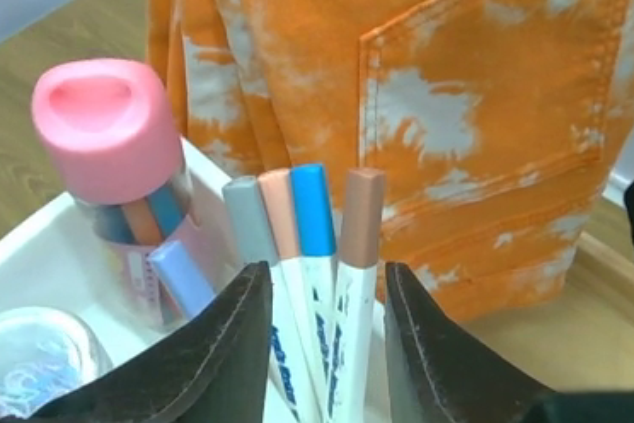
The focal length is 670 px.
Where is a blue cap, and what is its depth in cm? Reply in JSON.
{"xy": [309, 178], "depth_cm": 22.1}
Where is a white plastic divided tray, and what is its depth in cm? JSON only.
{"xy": [48, 263], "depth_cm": 27.8}
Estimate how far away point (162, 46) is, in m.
0.309
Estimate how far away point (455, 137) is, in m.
0.339
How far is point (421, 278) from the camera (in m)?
0.413
